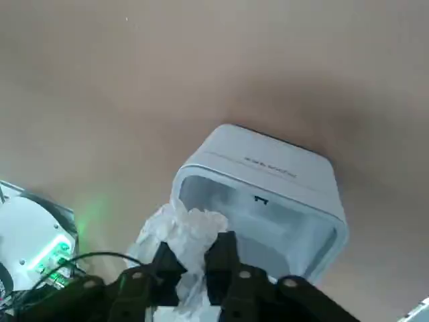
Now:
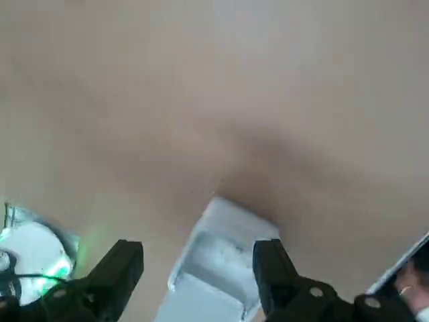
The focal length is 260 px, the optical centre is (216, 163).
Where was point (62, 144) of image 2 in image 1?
[9, 89]
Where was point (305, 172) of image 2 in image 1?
[370, 47]
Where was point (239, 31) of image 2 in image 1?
out of view
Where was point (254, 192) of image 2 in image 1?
[280, 105]
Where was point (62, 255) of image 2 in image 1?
[58, 230]
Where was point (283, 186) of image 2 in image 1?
[330, 83]
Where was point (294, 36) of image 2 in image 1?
out of view
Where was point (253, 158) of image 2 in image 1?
[269, 43]
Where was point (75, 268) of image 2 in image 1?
[78, 243]
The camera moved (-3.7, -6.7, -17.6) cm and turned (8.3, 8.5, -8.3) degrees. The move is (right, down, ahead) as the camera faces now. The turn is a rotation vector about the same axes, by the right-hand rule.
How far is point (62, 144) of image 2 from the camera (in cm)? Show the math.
Match in image 1: (9, 89)
Lens distortion: small
With the camera's turn undone = (9, 89) rotated by (-8.3, -8.5, 8.3) degrees = (-40, 87)
Shift in x = -40 - 62 = -102 px
Pixels from centre = -40 - 216 = -256 px
Depth = (focal length * move right - pixels from centre * move ahead) / shift = (260 * (-3.7) - (-256) * (-17.6)) / (-102) = (-962 - 4505.6) / (-102) = -5467.6 / (-102) = 53.6 cm
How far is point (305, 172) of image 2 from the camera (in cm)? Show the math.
Match in image 1: (370, 47)
Lens distortion: small
With the camera's turn undone = (370, 47) rotated by (-8.3, -8.5, 8.3) degrees = (327, 114)
Shift in y = 114 - 172 = -58 px
Pixels from centre = 114 - 163 = -49 px
Depth = (focal length * move down - pixels from centre * move ahead) / shift = (260 * (-6.7) - (-49) * (-17.6)) / (-58) = (-1742 - 862.4) / (-58) = -2604.4 / (-58) = 44.9 cm
